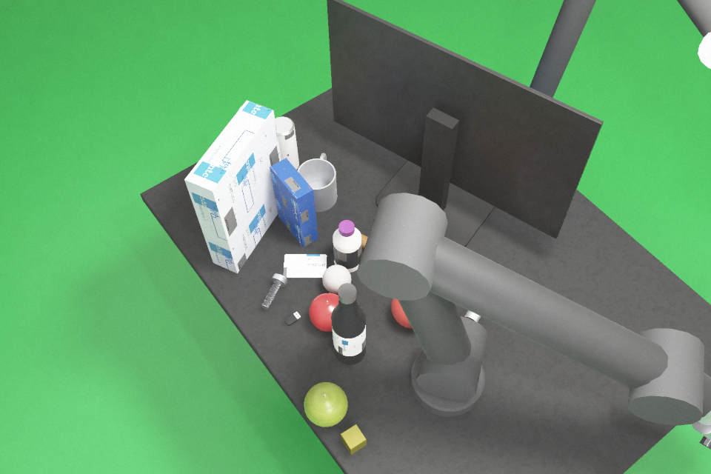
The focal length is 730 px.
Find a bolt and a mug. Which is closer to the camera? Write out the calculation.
Bolt: at (274, 289), depth ~ 142.0 cm
Mug: at (319, 178), depth ~ 157.6 cm
Depths: 142.0 < 157.6
Answer: bolt
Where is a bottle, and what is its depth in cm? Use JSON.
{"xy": [347, 246], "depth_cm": 138.8}
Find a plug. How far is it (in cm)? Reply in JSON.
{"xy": [292, 318], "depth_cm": 140.1}
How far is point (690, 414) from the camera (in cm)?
104.5
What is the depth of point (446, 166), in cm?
138.8
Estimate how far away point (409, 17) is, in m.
2.91
